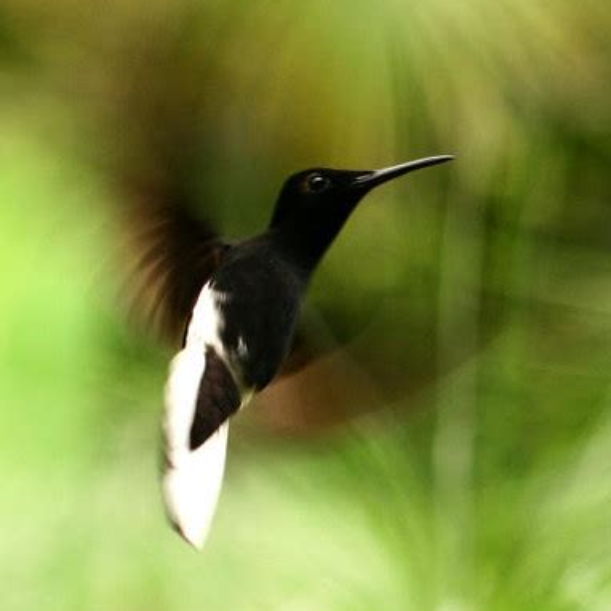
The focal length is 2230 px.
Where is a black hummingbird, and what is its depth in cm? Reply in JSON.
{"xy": [239, 322], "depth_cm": 43.9}
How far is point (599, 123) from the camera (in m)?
0.485
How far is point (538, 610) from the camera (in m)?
0.475
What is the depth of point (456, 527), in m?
0.480
